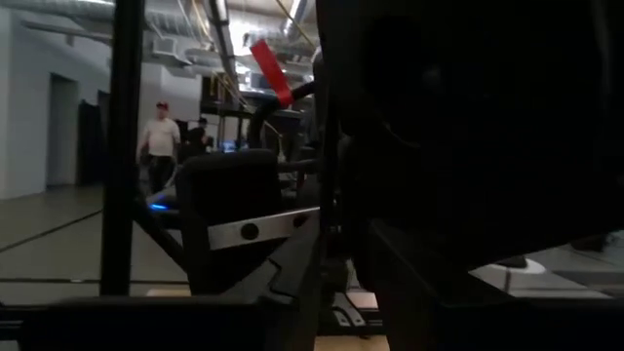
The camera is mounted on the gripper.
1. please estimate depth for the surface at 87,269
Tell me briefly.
Roughly 2.61 meters.
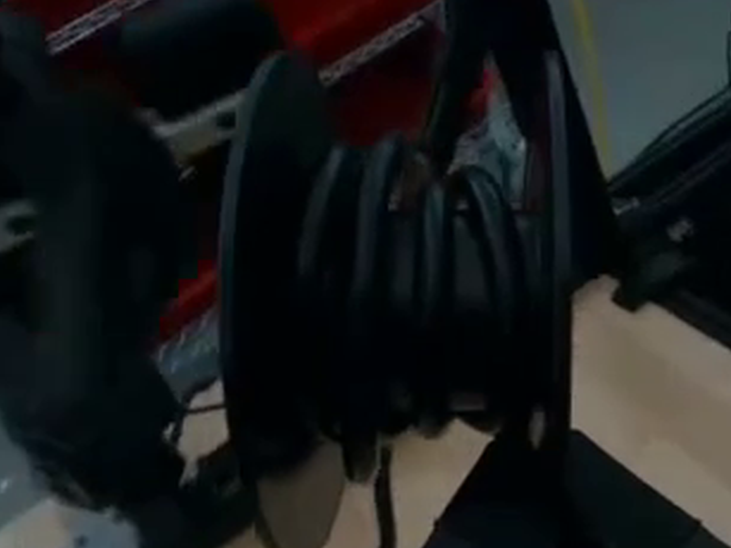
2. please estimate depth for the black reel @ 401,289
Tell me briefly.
Roughly 0.10 meters.
